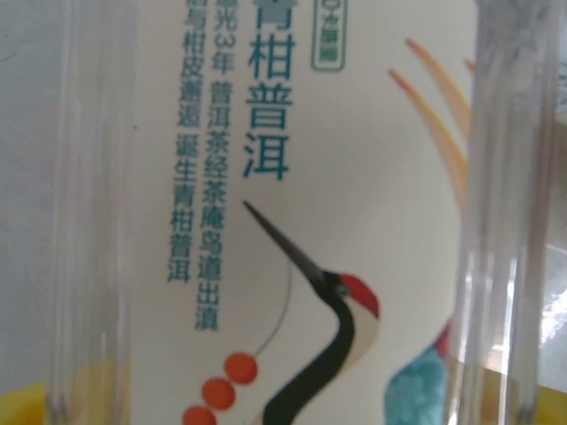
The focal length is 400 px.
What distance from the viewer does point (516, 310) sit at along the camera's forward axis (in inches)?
3.91

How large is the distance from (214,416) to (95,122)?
8.1cm

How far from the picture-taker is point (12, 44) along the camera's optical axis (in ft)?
0.329

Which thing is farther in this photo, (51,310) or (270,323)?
(51,310)

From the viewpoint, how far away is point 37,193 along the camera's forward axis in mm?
101

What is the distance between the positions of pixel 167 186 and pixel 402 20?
1.46 inches

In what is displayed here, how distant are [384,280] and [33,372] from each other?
100mm

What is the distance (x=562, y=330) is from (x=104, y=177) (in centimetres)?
12.3

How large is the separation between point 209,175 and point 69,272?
71mm

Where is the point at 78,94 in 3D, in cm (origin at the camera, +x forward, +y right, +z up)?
(10.0, -5.3, 3.1)

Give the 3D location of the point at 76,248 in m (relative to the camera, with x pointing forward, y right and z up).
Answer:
(0.101, -0.054, -0.009)

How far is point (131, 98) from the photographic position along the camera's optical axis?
0.052 metres

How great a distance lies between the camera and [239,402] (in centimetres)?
5.0

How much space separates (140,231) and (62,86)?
7.2 cm

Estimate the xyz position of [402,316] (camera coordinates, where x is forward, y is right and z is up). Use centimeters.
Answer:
(5.1, 1.5, -1.3)

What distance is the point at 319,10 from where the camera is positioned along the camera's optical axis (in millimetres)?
52

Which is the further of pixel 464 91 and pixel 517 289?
pixel 517 289

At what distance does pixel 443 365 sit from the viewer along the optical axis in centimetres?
5.0

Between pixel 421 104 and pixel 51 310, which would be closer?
pixel 421 104

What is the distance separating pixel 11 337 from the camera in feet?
0.332

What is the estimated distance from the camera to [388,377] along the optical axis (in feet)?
0.165
